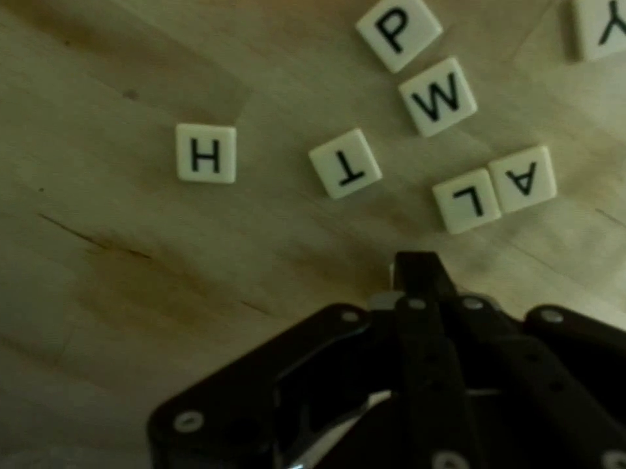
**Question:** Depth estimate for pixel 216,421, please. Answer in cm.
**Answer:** 8.6 centimeters.

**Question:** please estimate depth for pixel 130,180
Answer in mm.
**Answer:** 167 millimeters.

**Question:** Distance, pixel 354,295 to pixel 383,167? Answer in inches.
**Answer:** 2.0 inches.

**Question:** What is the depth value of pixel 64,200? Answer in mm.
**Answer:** 171 millimeters.

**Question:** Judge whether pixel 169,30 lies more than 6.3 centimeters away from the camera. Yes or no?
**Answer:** Yes.

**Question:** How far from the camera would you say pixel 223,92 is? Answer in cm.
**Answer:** 15.4 centimeters.

